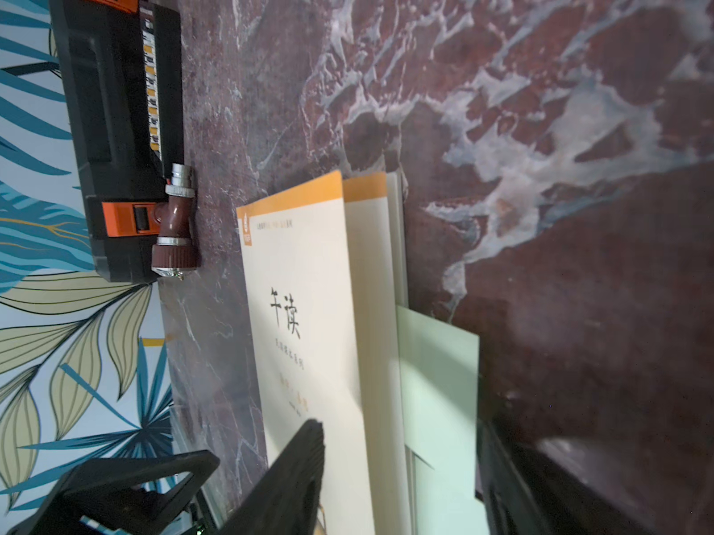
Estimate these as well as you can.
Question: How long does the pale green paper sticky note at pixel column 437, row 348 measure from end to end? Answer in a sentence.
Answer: The physical length of the pale green paper sticky note at pixel column 437, row 348 comes to roughly 57 mm.

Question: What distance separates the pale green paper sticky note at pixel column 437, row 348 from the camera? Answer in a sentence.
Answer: The estimated depth of the pale green paper sticky note at pixel column 437, row 348 from the camera is 105 mm.

